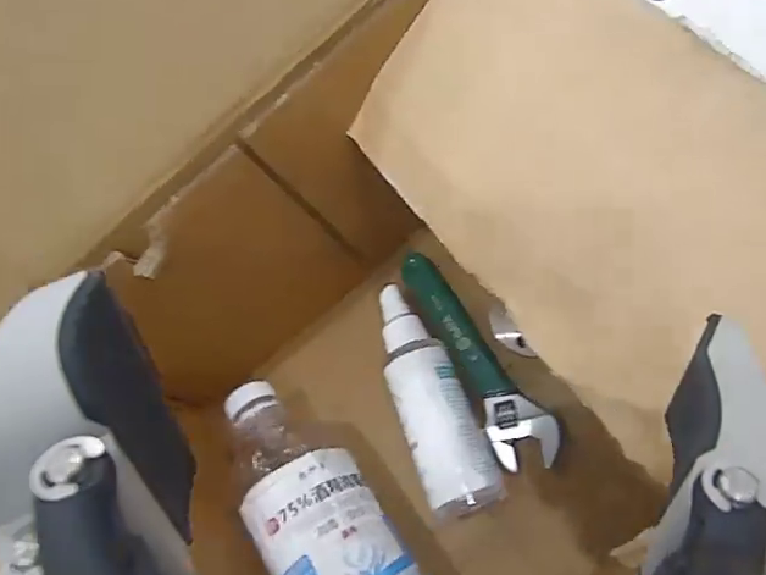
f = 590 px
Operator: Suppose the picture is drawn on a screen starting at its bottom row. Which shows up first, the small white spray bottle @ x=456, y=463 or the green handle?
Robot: the small white spray bottle
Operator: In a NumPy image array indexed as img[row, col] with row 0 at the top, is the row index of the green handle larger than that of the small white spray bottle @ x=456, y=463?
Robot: no
